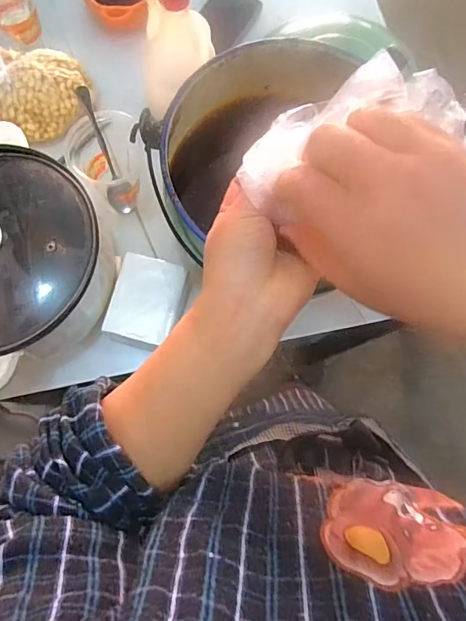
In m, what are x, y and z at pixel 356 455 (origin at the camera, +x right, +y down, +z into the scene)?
(0.092, 0.110, 0.373)

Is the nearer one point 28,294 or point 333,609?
point 333,609

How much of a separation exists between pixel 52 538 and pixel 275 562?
0.368ft

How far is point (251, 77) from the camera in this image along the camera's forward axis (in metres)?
0.530

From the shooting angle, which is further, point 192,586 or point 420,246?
point 420,246

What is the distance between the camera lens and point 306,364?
1.324 meters

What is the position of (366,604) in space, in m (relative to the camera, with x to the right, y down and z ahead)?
(0.052, 0.117, 0.198)

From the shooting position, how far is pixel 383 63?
0.222 m

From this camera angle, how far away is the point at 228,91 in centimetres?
52.8

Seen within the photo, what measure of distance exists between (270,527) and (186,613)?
6.9cm

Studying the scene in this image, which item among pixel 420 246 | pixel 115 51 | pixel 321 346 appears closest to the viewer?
pixel 420 246

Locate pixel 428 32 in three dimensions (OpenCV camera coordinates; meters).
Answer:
(0.770, -1.118, 1.906)

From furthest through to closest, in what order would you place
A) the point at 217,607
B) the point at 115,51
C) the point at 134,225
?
the point at 115,51 > the point at 134,225 > the point at 217,607

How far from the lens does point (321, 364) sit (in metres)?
1.333

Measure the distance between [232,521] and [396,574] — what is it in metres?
0.076

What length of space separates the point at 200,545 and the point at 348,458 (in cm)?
18.4

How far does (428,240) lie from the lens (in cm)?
22.2

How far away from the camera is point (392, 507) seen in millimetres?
261

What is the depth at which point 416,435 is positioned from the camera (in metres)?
1.349

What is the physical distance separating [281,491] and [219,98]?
432 mm

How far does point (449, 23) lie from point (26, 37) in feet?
6.026

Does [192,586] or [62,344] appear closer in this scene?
[192,586]

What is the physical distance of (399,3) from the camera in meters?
1.931
